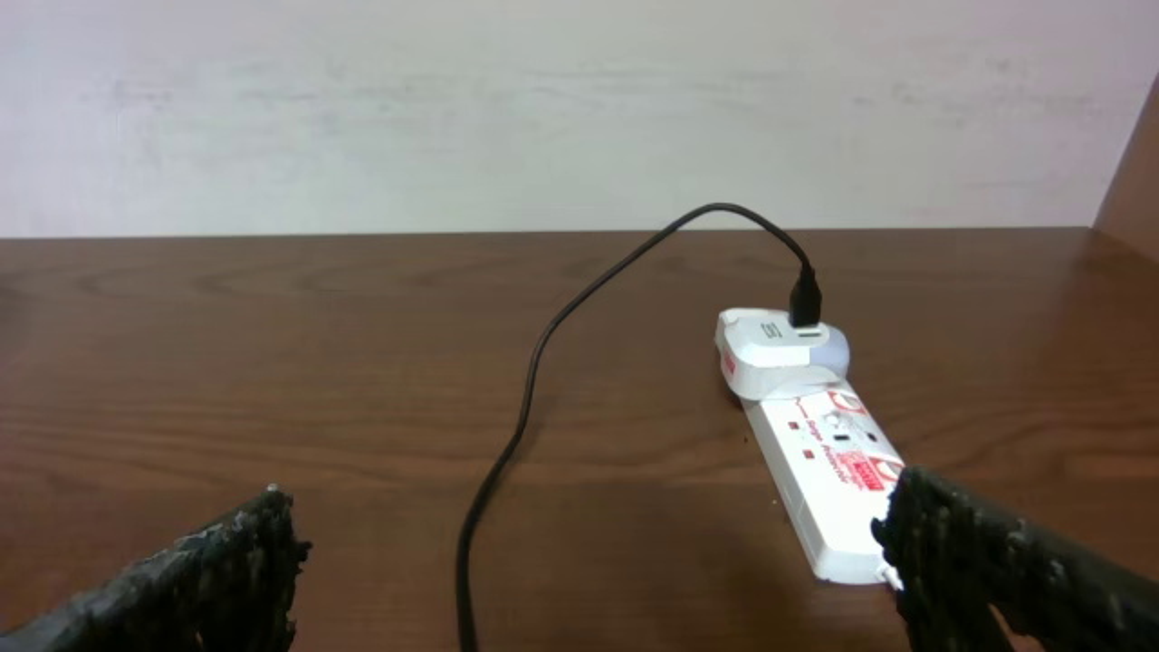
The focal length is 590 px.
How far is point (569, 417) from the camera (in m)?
0.37
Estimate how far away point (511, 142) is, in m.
0.57
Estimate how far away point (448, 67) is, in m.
0.53
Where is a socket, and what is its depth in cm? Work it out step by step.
Pixel: (824, 459)
Edge pixels: (784, 503), (896, 456)
Size in the image = √((896 - 784)² + (503 - 456)²) = 121 px
Physical size ≈ 6.1 cm
Distance = focal length × physical size / size in the image = 590 × 6.1 / 121 = 29.7 cm
